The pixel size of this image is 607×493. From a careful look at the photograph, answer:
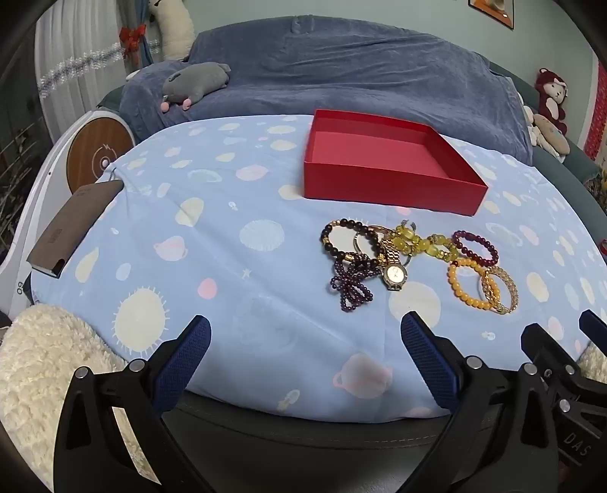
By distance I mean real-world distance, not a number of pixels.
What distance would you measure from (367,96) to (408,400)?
1.117 meters

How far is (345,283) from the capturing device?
0.189 metres

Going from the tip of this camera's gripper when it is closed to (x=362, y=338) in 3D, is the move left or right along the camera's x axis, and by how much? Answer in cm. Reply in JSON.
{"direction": "right", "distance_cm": 4.4}

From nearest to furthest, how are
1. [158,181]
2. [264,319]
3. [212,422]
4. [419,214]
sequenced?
1. [212,422]
2. [264,319]
3. [419,214]
4. [158,181]

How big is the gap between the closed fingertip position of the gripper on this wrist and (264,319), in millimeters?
55

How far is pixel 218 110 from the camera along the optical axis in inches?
34.17

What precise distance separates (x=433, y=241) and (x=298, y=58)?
134.7 centimetres

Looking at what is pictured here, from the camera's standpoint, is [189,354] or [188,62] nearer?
[189,354]

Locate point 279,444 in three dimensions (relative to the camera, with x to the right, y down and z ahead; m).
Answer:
(-0.016, 0.126, 0.108)

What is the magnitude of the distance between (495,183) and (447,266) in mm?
307

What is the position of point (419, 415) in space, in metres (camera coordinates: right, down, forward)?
(0.082, 0.120, 0.118)

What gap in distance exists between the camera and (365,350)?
155 mm

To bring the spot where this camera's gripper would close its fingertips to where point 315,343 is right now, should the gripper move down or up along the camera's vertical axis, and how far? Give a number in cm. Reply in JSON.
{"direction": "down", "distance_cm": 3.5}

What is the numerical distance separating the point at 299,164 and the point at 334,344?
0.867 feet

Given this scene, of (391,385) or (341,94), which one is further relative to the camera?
(341,94)

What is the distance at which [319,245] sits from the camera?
225mm

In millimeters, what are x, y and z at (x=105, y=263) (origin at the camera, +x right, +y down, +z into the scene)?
(-237, 20, 203)

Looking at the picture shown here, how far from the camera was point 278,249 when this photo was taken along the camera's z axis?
0.220 meters

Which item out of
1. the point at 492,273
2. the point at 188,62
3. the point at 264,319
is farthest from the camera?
the point at 188,62

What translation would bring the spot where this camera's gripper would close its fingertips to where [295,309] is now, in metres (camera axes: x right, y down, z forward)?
(-0.007, 0.015, 0.048)

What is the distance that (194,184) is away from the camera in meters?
0.304

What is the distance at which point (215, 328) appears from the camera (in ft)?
0.541

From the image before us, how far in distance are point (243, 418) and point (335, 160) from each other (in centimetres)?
34.5

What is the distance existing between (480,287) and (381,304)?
0.118 meters

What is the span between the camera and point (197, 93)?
878mm

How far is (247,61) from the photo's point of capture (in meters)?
1.075

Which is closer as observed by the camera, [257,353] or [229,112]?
[257,353]
